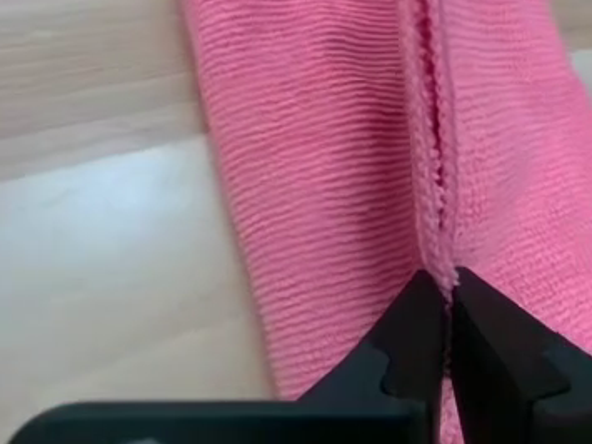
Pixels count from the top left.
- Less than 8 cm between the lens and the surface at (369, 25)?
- nope
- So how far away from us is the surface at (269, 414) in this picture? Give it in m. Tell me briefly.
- Looking through the camera, the surface at (269, 414) is about 0.036 m away.
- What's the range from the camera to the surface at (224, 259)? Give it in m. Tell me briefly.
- In this image, the depth of the surface at (224, 259) is roughly 0.133 m.
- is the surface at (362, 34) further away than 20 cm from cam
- nope
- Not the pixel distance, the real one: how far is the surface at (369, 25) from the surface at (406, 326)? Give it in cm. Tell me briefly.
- The Euclidean distance from the surface at (369, 25) to the surface at (406, 326) measures 9.6 cm.
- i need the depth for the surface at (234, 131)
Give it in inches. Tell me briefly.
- Measured from the camera, the surface at (234, 131) is 5.3 in away.
